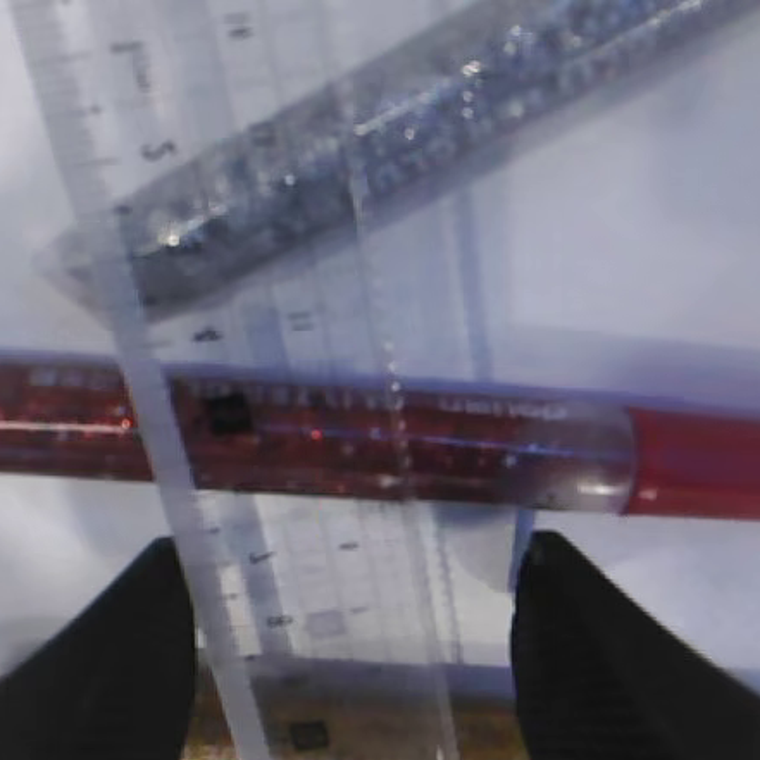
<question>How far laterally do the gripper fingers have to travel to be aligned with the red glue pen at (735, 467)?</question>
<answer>1.9 in to the right</answer>
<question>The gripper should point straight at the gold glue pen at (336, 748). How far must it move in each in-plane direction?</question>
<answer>0.1 in to the left, 1.1 in down</answer>
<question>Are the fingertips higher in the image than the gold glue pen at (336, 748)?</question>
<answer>yes</answer>
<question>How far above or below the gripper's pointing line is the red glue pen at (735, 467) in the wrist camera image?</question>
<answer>0.8 in up</answer>
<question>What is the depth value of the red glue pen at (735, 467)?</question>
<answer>4.1 in</answer>
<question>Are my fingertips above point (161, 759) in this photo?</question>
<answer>yes</answer>
